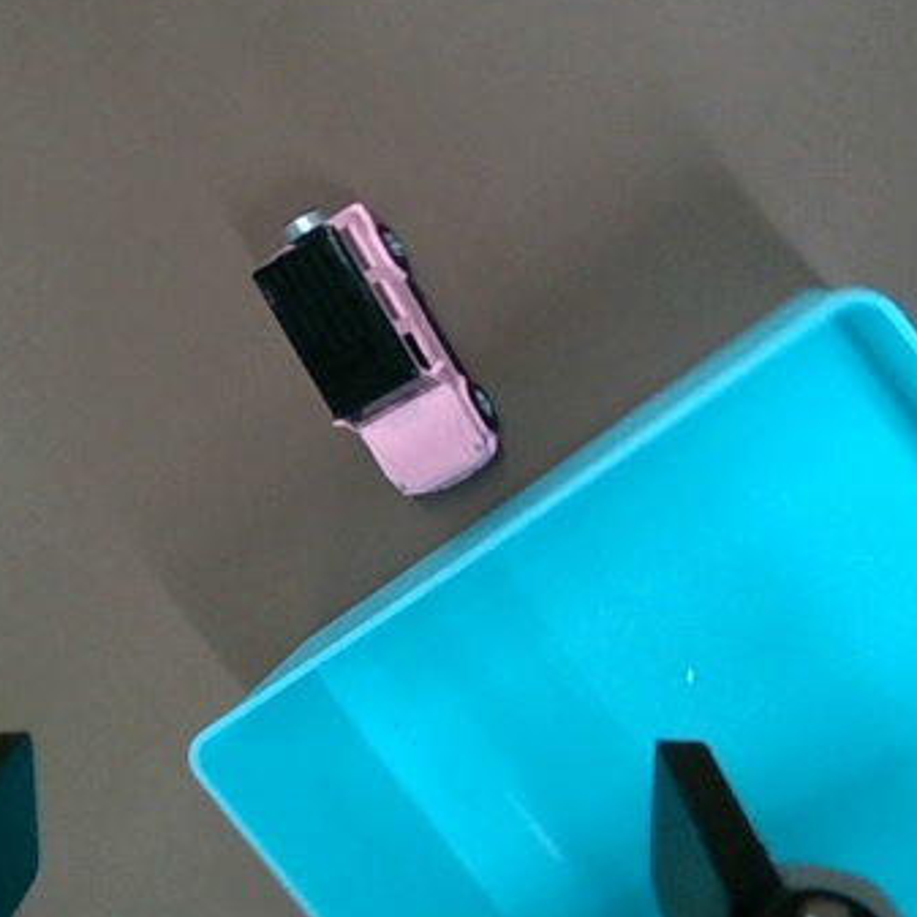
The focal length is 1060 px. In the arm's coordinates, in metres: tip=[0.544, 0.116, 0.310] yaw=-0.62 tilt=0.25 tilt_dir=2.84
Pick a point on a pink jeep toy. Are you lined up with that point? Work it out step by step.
Pink jeep toy: pixel (341, 292)
Going straight down, the gripper lands at: (559, 380)
Error right in the picture ≈ -0.082 m
Error up in the picture ≈ 0.044 m
Picture right, in the arm's axes = (cos(yaw), sin(yaw)) = (cos(-0.62), sin(-0.62)) = (0.814, -0.581)
Picture up, in the arm's axes = (-sin(yaw), cos(yaw)) = (0.581, 0.814)
Move = error right × picture right + error up × picture up = -0.082 × (0.814, -0.581) + 0.044 × (0.581, 0.814) = (-0.041, 0.083) m
Goal = tip + move = (0.544, 0.116) + (-0.041, 0.083) = (0.503, 0.199) m
Distance to move = √((-0.041)² + 0.083²) = 0.093 m
Lined up (within 0.02 m)? 0.093 ≥ 0.02, so no
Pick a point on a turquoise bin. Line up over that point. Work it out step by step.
Turquoise bin: pixel (801, 567)
Going straight down, the gripper lands at: (559, 380)
Error right in the picture ≈ 0.105 m
Error up in the picture ≈ -0.078 m
Picture right, in the arm's axes = (cos(yaw), sin(yaw)) = (cos(-0.62), sin(-0.62)) = (0.814, -0.581)
Picture up, in the arm's axes = (-sin(yaw), cos(yaw)) = (0.581, 0.814)
Move = error right × picture right + error up × picture up = 0.105 × (0.814, -0.581) + (-0.078) × (0.581, 0.814) = (0.040, -0.124) m
Goal = tip + move = (0.544, 0.116) + (0.040, -0.124) = (0.584, -0.008) m
Distance to move = √(0.040² + (-0.124)²) = 0.130 m
Lined up to begin with (within 0.02 m)? 0.130 ≥ 0.02, so no
